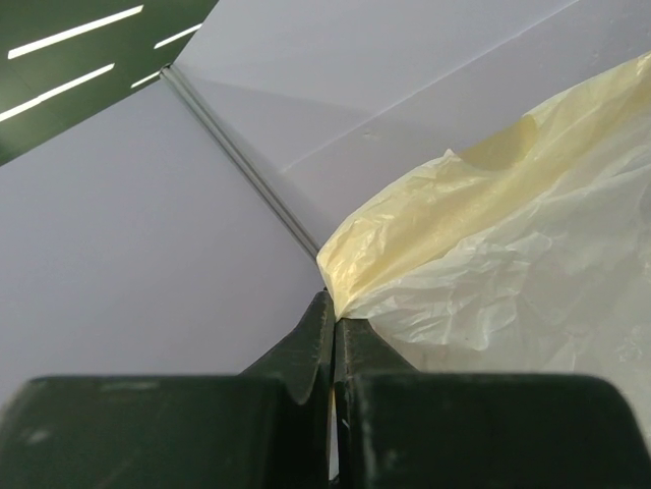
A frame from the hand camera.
> What's the camera's distance to the spot at (65,52) in cm?
approximately 289.0 centimeters
> Which is nearest the camera out of the spot at (136,69) and the spot at (191,181)?
the spot at (191,181)
> Check whether the distance from the camera to the spot at (40,335) exceeds 40 centimeters. (yes/no)
yes
> In this image, which is closer: the spot at (102,99) or the spot at (214,220)?
the spot at (214,220)
